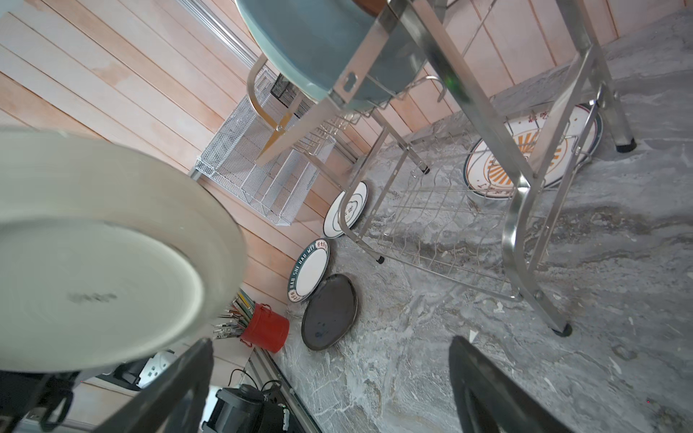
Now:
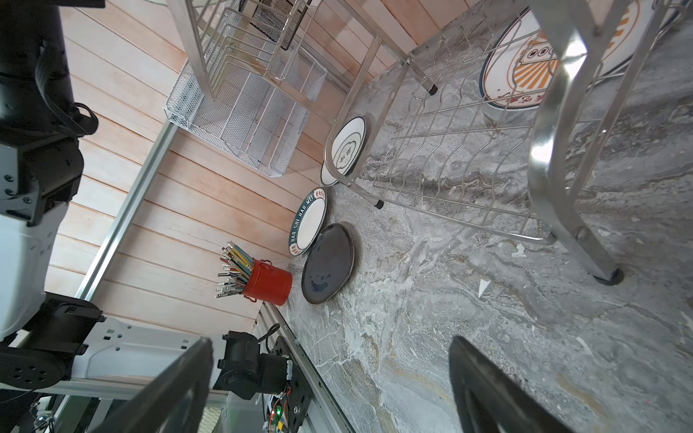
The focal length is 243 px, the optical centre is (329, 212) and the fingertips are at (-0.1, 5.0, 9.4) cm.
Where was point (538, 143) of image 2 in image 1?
[507, 234]
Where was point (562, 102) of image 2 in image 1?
[520, 209]
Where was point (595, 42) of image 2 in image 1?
[534, 181]
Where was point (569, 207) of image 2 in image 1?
[529, 276]
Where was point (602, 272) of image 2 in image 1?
[557, 326]
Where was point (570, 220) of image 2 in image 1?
[529, 285]
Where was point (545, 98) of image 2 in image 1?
[510, 201]
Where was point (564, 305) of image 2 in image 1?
[534, 352]
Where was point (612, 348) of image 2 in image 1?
[569, 386]
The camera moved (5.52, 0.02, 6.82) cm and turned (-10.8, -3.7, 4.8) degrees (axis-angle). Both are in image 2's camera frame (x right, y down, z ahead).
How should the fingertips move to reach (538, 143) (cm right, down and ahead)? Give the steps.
Match in image 1: (507, 234)
Lens distortion: small, but non-square pixels can throw off triangulation
Depth by eye ≈ 12.7 cm
Right of the camera ≈ 11.0 cm
Down from the camera ≈ -3.4 cm
From the fingertips = (right, down, depth) − fingertips = (11.0, -3.4, 12.7) − (-0.1, 5.0, 9.4) = (11.1, -8.4, 3.3) cm
Between the fingers? no
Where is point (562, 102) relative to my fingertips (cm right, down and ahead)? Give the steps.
Match in image 1: (520, 209)
Lens distortion: small, but non-square pixels can throw off triangulation
Depth by eye ≈ 12.0 cm
Right of the camera ≈ 11.6 cm
Down from the camera ≈ -5.1 cm
From the fingertips = (right, down, depth) − fingertips = (11.6, -5.1, 12.0) − (-0.1, 5.0, 9.4) = (11.7, -10.1, 2.6) cm
Between the fingers? no
